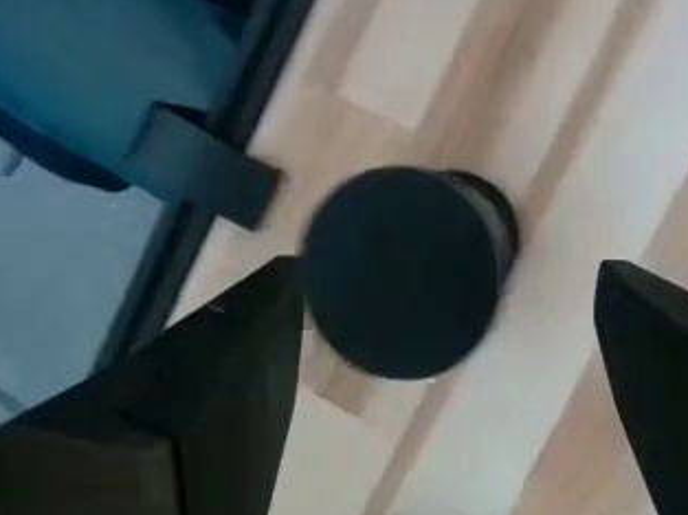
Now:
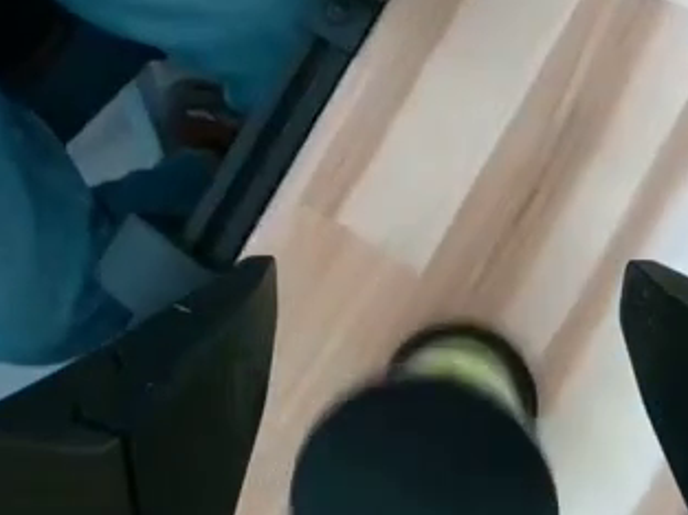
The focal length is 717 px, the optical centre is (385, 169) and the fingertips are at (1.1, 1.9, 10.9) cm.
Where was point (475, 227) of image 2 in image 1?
[459, 89]
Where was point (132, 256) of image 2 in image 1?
[164, 145]
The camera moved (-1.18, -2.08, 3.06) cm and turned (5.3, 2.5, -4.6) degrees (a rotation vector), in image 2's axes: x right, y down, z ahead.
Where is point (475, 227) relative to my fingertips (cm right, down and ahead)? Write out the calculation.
In image 1: (459, 89)
Lens distortion: small
Without the rotation = (459, 89) rotated by (-5.3, -2.5, 4.6) degrees = (431, 161)
Parallax in y = 161 - 227 = -66 px
Pixels from centre = 161 - 169 = -8 px
Depth = (focal length * move down - pixels from centre * move ahead) / parallax = (717 * (-2.08) - (-8) * 3.06) / (-66) = (-1491.36 - (-24.48)) / (-66) = -1466.88 / (-66) = 22.2 cm
Right of the camera = (x - centre x) * depth / focal length = (475 - 385) * 22.2 / 717 = 2.8 cm
Down from the camera = (y - centre y) * depth / focal length = (227 - 169) * 22.2 / 717 = 1.8 cm
Offset = (right, down, depth) - fingertips = (2.8, 1.8, 22.2) - (1.1, 1.9, 10.9) = (1.7, -0.1, 11.3) cm
Would the fingertips close on that exact spot? no
